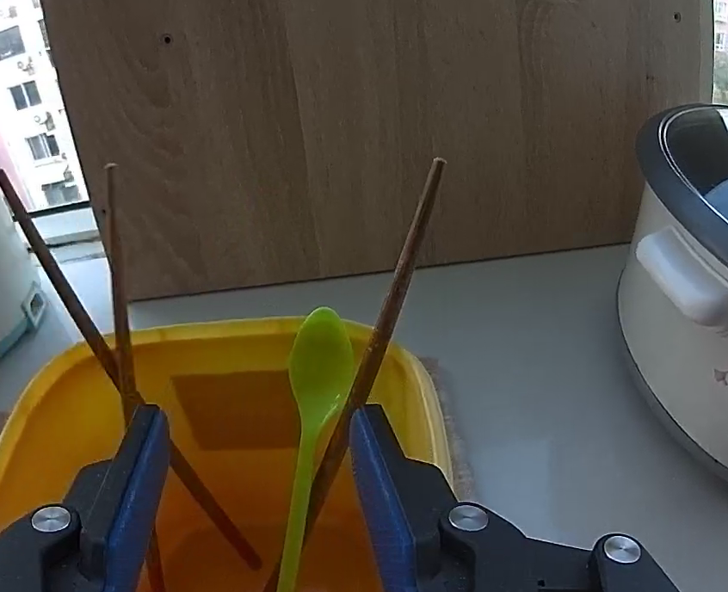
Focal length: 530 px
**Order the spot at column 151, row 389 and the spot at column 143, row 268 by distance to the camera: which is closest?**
spot at column 151, row 389

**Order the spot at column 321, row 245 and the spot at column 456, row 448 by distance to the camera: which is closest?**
spot at column 456, row 448

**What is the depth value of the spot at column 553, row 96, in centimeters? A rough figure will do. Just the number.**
38

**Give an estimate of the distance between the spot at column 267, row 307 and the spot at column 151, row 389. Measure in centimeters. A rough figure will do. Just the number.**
21

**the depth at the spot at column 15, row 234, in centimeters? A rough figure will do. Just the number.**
38

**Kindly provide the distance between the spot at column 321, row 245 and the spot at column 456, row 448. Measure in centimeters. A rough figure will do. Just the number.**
19

